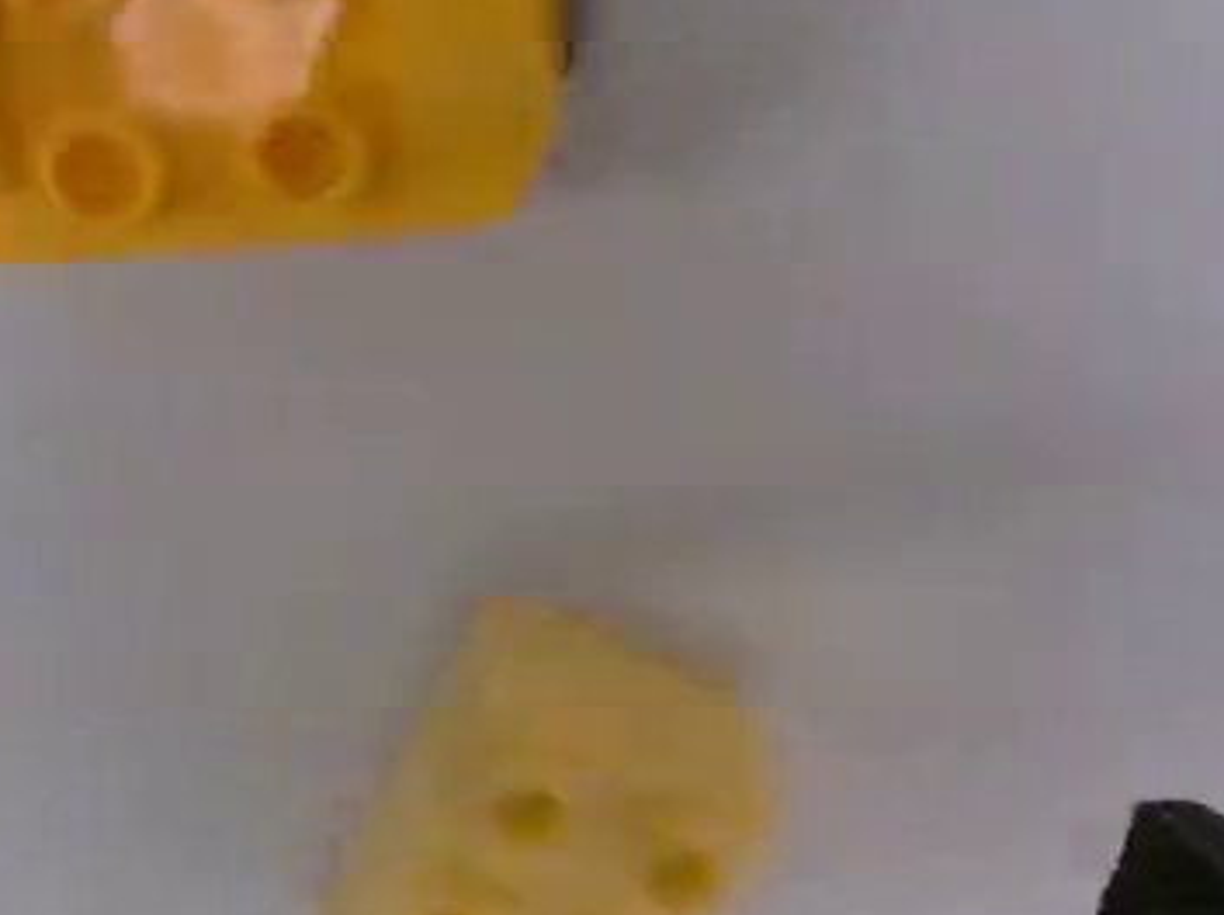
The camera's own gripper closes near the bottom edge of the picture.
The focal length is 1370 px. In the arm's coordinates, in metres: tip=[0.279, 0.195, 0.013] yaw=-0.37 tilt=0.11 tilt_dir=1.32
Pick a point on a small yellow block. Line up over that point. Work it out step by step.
Small yellow block: at (553, 837)
Where the gripper would land: (477, 573)
Error right in the picture ≈ 0.007 m
Error up in the picture ≈ -0.021 m
Picture right, in the arm's axes = (cos(yaw), sin(yaw)) = (cos(-0.37), sin(-0.37)) = (0.932, -0.362)
Picture up, in the arm's axes = (-sin(yaw), cos(yaw)) = (0.362, 0.932)
Move = error right × picture right + error up × picture up = 0.007 × (0.932, -0.362) + (-0.021) × (0.362, 0.932) = (-0.001, -0.022) m
New position = tip + move = (0.279, 0.195) + (-0.001, -0.022) = (0.278, 0.173) m
Distance to move = √((-0.001)² + (-0.022)²) = 0.022 m
Lined up before the move (within 0.02 m)? 0.022 ≥ 0.02, so no
